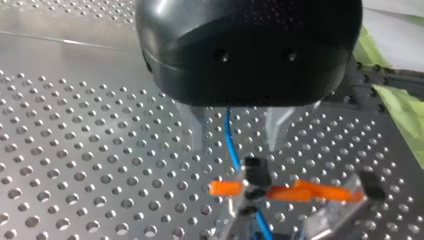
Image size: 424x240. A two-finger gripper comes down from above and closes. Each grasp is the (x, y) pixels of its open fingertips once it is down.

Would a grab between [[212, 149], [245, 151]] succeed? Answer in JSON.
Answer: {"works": true}

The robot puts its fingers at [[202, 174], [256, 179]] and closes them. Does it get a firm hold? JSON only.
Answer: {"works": false, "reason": "blocked"}

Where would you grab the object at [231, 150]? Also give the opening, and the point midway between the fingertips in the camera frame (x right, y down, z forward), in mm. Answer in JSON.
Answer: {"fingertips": [[214, 151], [244, 154]], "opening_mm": 28, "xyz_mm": [13, 21, 273]}

